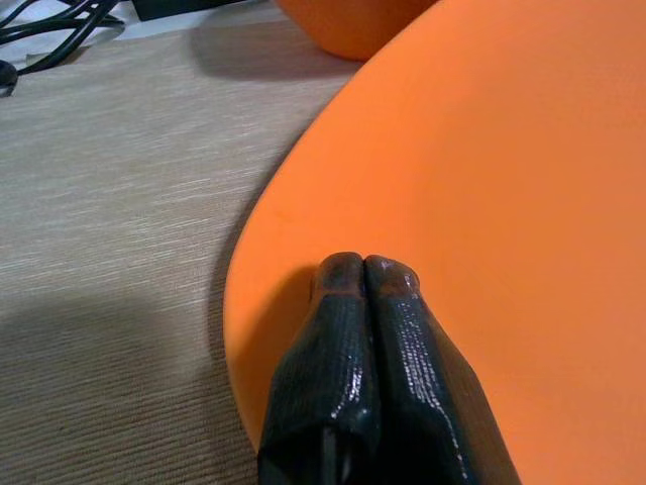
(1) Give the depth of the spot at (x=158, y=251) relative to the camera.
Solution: Looks like 5.6in.
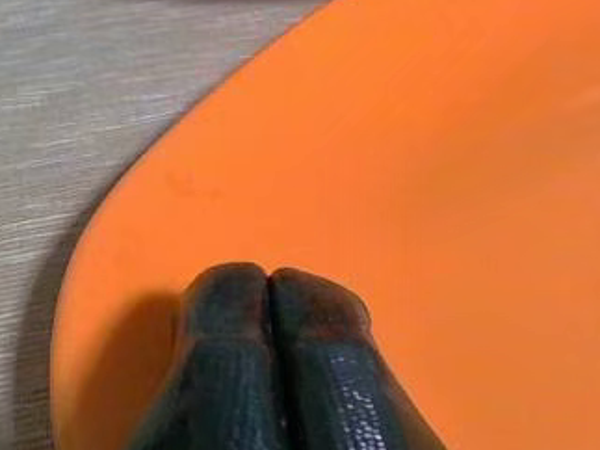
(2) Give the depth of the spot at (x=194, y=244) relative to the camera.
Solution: Looks like 5.2in.
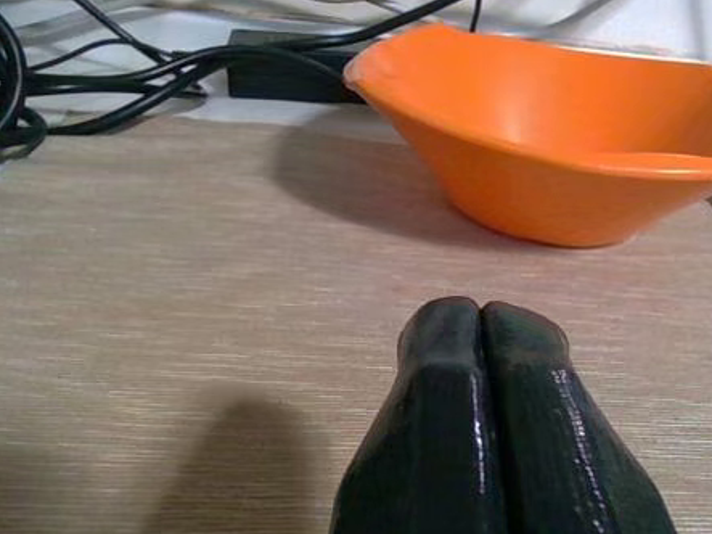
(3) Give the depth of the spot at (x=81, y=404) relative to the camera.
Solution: Looks like 6.9in.
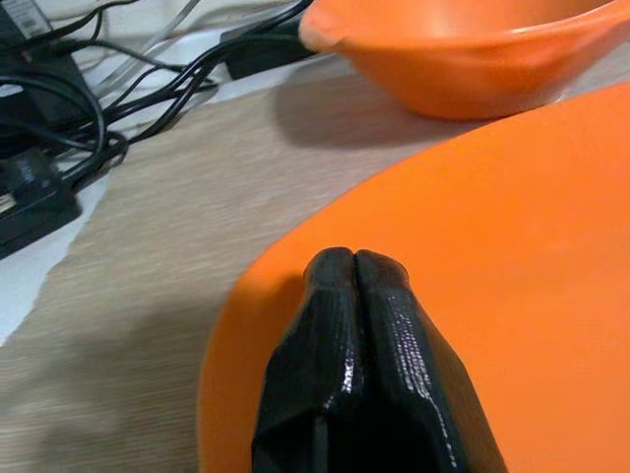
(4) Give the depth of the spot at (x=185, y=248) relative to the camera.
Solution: Looks like 7.3in.
